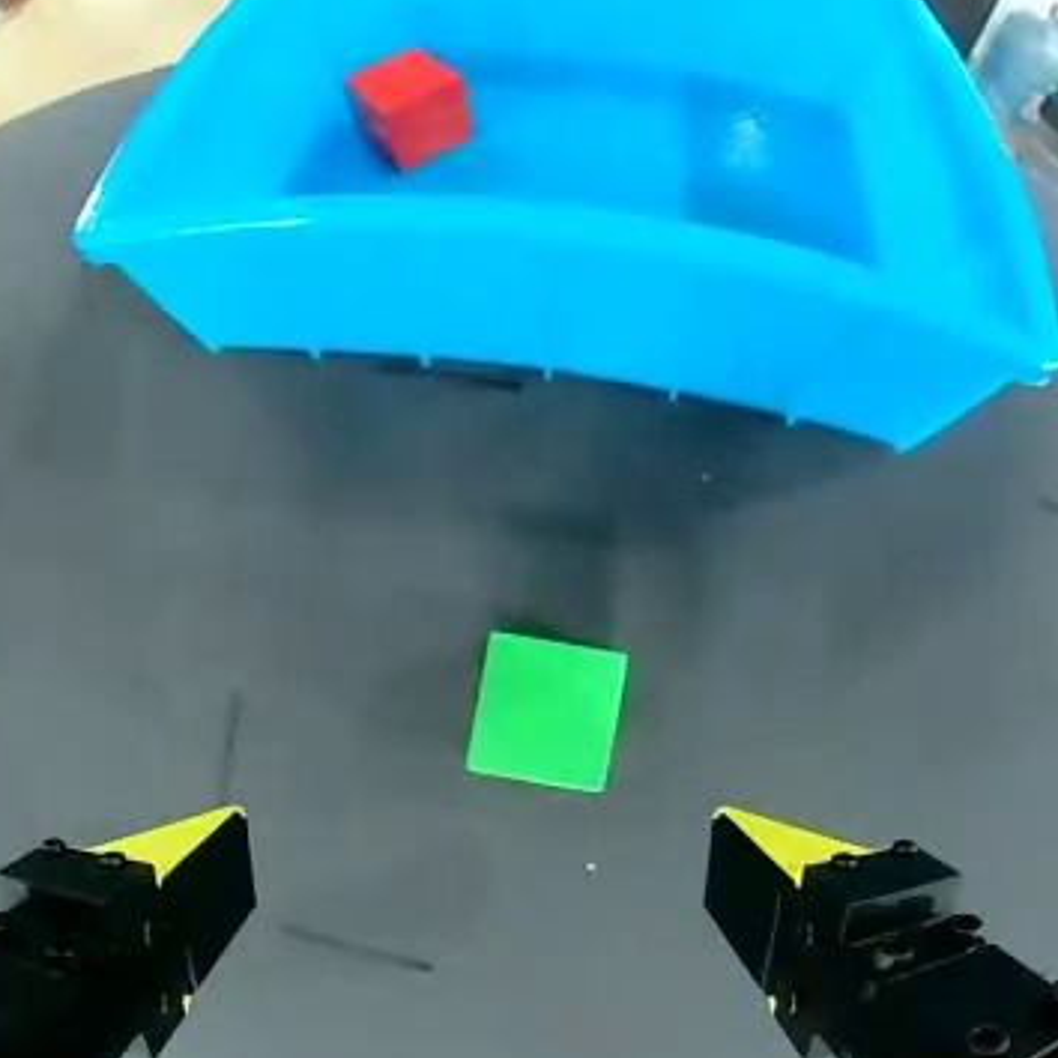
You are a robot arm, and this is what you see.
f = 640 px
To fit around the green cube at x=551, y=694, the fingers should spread 2.9 centimetres.
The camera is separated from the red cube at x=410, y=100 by 14.9 centimetres.
